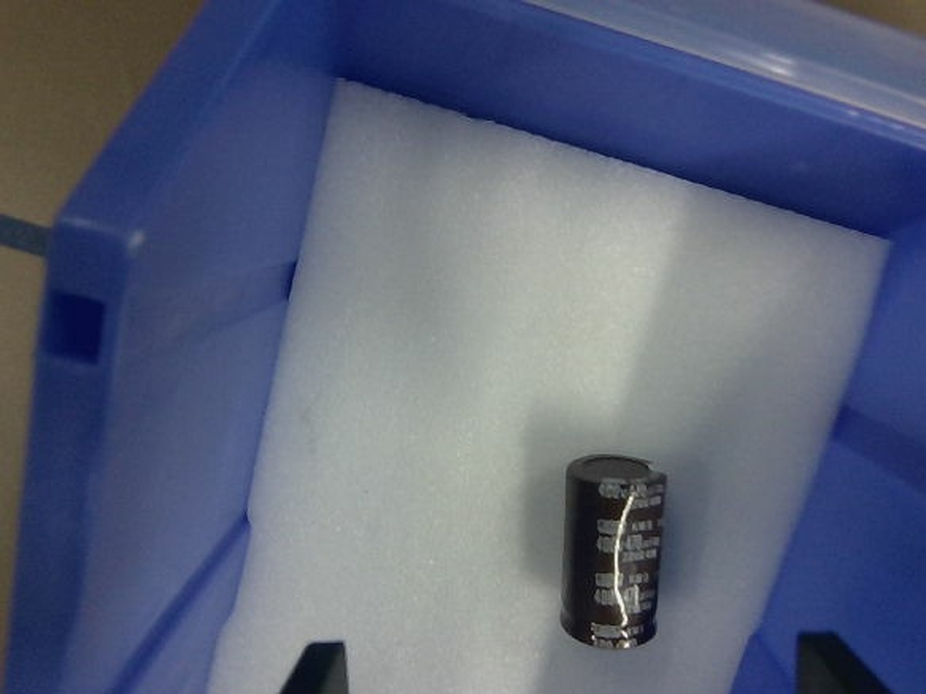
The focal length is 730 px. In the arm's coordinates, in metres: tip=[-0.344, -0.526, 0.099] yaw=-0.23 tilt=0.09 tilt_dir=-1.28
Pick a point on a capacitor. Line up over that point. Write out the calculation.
Capacitor: at (615, 496)
Spot straight below the gripper: (532, 495)
Gap right in the picture ≈ 0.023 m
Gap up in the picture ≈ 0.011 m
Picture right, in the arm's axes = (cos(yaw), sin(yaw)) = (cos(-0.23), sin(-0.23)) = (0.974, -0.228)
Picture up, in the arm's axes = (-sin(yaw), cos(yaw)) = (0.228, 0.974)
Move = gap right · picture right + gap up · picture up = 0.023 · (0.974, -0.228) + 0.011 · (0.228, 0.974) = (0.025, 0.005) m
Target = tip + move = (-0.344, -0.526) + (0.025, 0.005) = (-0.319, -0.521) m
Distance to move = √(0.025² + 0.005²) = 0.025 m
Already lined up (within 0.02 m)? 0.025 ≥ 0.02, so no
